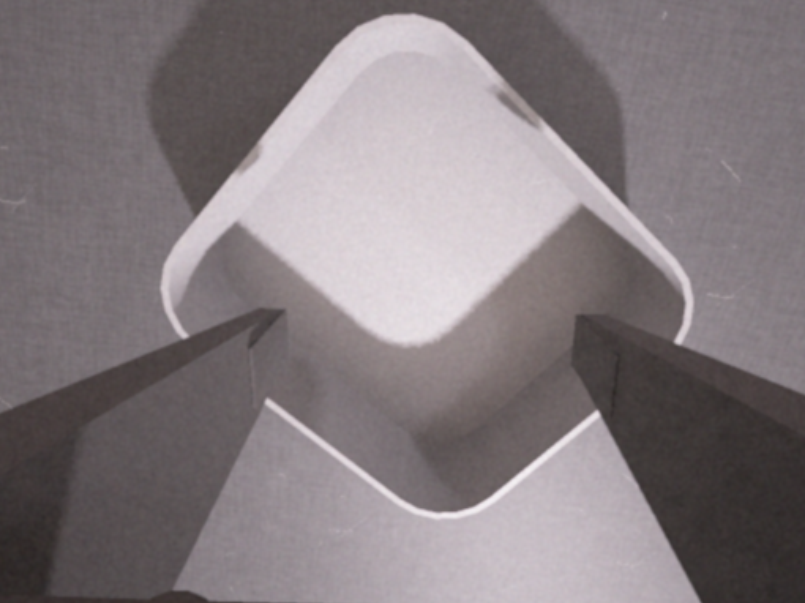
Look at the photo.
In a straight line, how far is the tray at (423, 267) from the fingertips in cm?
~7.4 centimeters.
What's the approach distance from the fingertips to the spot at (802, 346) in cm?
~8.0 centimeters.
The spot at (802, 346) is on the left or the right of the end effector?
Right.
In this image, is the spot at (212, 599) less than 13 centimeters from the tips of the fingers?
Nope.
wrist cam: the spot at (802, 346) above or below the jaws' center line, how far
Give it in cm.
Down: 3.9 centimeters.
